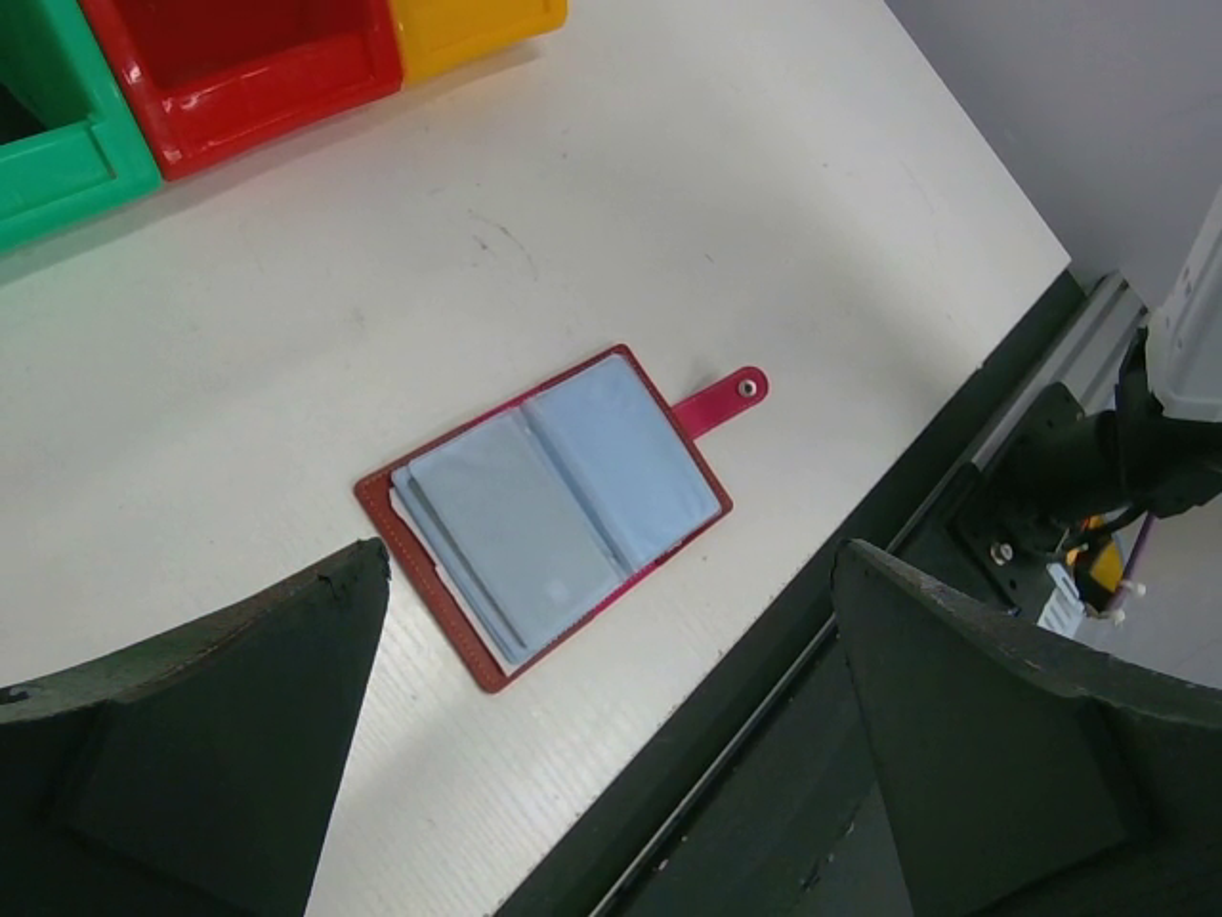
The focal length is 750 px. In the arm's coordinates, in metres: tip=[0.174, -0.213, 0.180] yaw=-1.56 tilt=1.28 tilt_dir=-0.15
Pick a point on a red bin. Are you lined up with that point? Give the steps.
Red bin: pixel (218, 77)
Spot straight below the gripper: (408, 652)
Offset right in the image ≈ -0.103 m
Offset up in the image ≈ 0.204 m
Image right, in the arm's axes = (cos(yaw), sin(yaw)) = (cos(-1.56), sin(-1.56)) = (0.011, -1.000)
Image up, in the arm's axes = (-sin(yaw), cos(yaw)) = (1.000, 0.011)
Move = offset right × image right + offset up × image up = -0.103 × (0.011, -1.000) + 0.204 × (1.000, 0.011) = (0.203, 0.105) m
Target = tip + move = (0.174, -0.213) + (0.203, 0.105) = (0.377, -0.108) m
Length of the move = √(0.203² + 0.105²) = 0.229 m
Lined up (within 0.02 m)? 0.229 ≥ 0.02, so no
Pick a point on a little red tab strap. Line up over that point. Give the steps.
Little red tab strap: pixel (736, 392)
Spot straight below the gripper: (408, 652)
Offset right in the image ≈ 0.155 m
Offset up in the image ≈ 0.141 m
Image right, in the arm's axes = (cos(yaw), sin(yaw)) = (cos(-1.56), sin(-1.56)) = (0.011, -1.000)
Image up, in the arm's axes = (-sin(yaw), cos(yaw)) = (1.000, 0.011)
Move = offset right × image right + offset up × image up = 0.155 × (0.011, -1.000) + 0.141 × (1.000, 0.011) = (0.143, -0.153) m
Target = tip + move = (0.174, -0.213) + (0.143, -0.153) = (0.317, -0.366) m
Length of the move = √(0.143² + (-0.153)²) = 0.209 m
Already lined up (within 0.02 m)? 0.209 ≥ 0.02, so no
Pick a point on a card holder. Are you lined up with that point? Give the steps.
Card holder: pixel (531, 514)
Spot straight below the gripper: (408, 652)
Offset right in the image ≈ 0.046 m
Offset up in the image ≈ 0.061 m
Image right, in the arm's axes = (cos(yaw), sin(yaw)) = (cos(-1.56), sin(-1.56)) = (0.011, -1.000)
Image up, in the arm's axes = (-sin(yaw), cos(yaw)) = (1.000, 0.011)
Move = offset right × image right + offset up × image up = 0.046 × (0.011, -1.000) + 0.061 × (1.000, 0.011) = (0.062, -0.045) m
Target = tip + move = (0.174, -0.213) + (0.062, -0.045) = (0.236, -0.258) m
Length of the move = √(0.062² + (-0.045)²) = 0.077 m
Lined up (within 0.02 m)? 0.077 ≥ 0.02, so no
